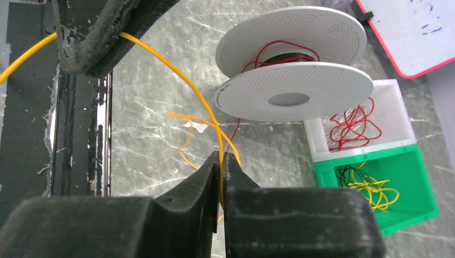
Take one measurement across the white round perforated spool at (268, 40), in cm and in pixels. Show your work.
Physical size: about 17.4 cm
Opposite edges: (217, 46), (364, 30)
Apparent size = sqrt((364 - 217)^2 + (46 - 30)^2) = 148 px
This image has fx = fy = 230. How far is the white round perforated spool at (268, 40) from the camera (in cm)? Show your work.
Depth = focal length * physical size / apparent size = 230 * 17.4 / 148 = 27.0 cm
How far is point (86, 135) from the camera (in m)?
0.32
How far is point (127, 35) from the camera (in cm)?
9.2
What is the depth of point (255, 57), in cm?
32.2
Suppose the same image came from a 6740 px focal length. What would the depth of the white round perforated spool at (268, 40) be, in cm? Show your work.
Depth = focal length * physical size / apparent size = 6740 * 17.4 / 148 = 792.4 cm
